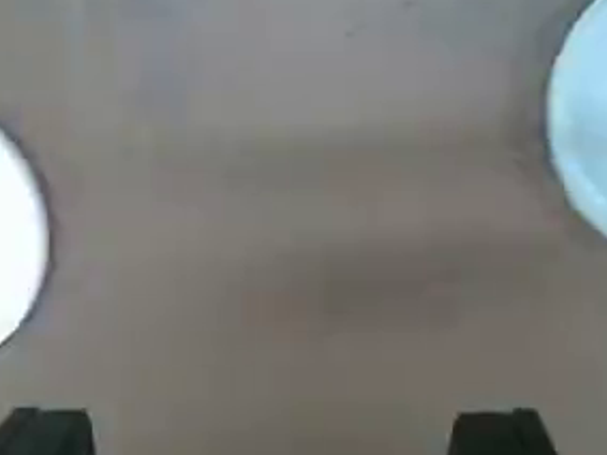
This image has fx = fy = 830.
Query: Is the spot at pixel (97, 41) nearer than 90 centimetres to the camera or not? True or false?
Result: true
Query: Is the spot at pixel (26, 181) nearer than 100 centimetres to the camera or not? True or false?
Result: true
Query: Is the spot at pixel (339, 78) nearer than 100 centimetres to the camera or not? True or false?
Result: true
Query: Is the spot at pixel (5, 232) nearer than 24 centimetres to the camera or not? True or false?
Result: false
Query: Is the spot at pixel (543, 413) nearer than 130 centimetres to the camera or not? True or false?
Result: true
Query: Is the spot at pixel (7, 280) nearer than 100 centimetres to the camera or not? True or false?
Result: true
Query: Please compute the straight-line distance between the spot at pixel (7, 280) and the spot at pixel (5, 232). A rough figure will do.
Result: Best guess: 3 centimetres.
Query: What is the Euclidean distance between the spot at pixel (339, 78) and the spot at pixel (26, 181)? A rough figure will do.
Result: Approximately 20 centimetres.
